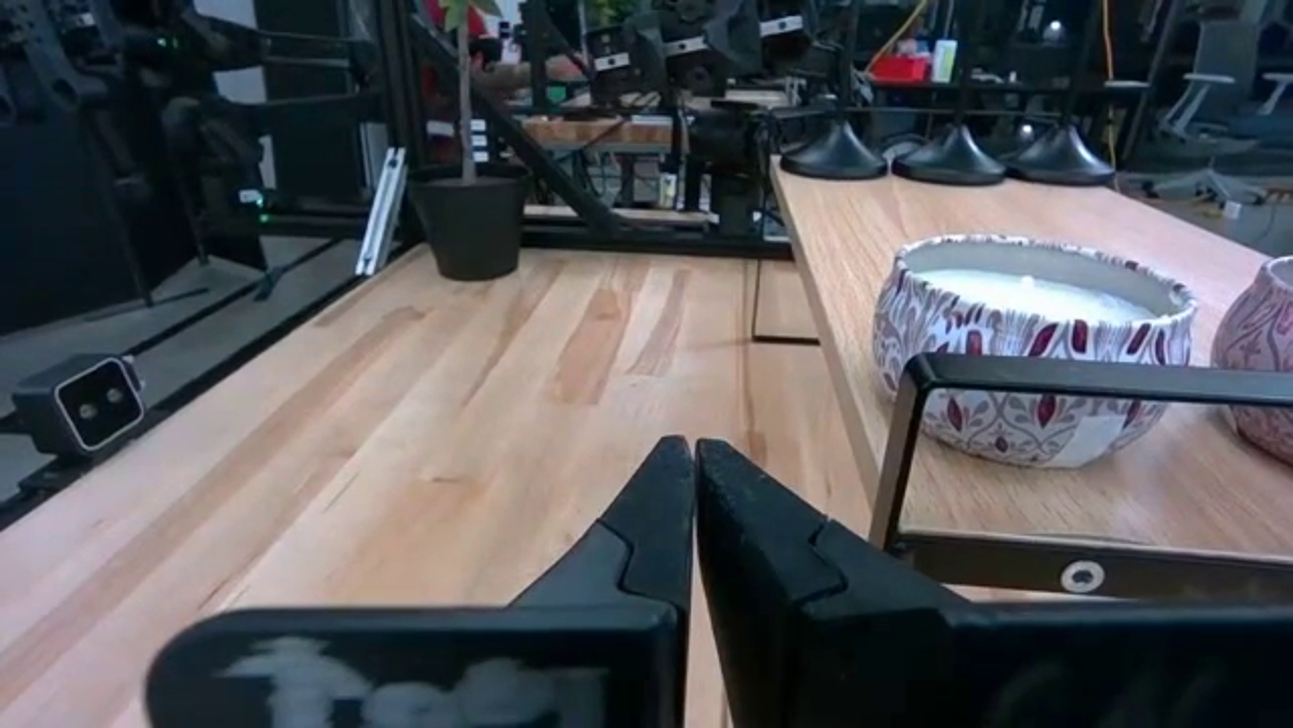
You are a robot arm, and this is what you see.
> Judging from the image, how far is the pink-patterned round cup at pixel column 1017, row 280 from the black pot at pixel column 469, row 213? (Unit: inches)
roughly 20.9 in
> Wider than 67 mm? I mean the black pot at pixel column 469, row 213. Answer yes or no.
yes
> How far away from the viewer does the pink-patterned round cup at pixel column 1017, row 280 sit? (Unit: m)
roughly 0.159 m
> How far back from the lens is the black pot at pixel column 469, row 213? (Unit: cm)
roughly 61.1 cm
